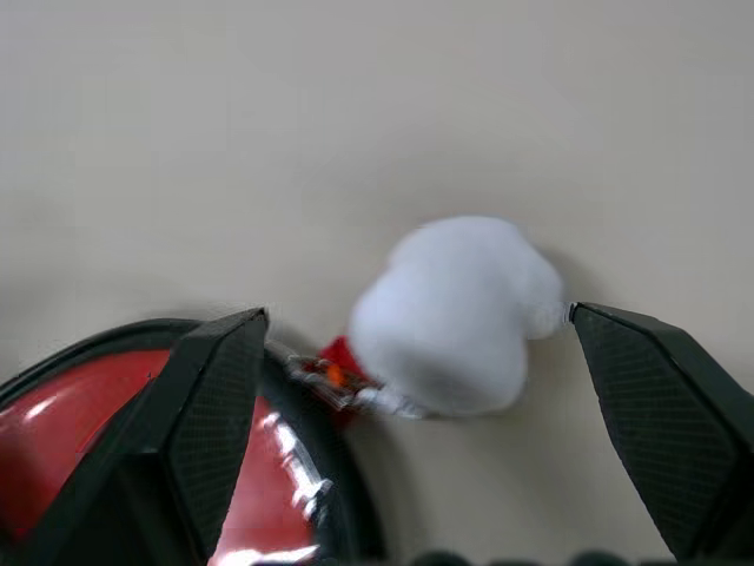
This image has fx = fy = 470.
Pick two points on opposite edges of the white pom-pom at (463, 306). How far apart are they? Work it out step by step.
Real size ≈ 6.1 cm
Opposite edges: (409, 396), (512, 226)
Apparent size = √((512 - 409)² + (396 - 226)²) = 199 px
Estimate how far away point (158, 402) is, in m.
0.07
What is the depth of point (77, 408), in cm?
17.7
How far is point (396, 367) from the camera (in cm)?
14.0
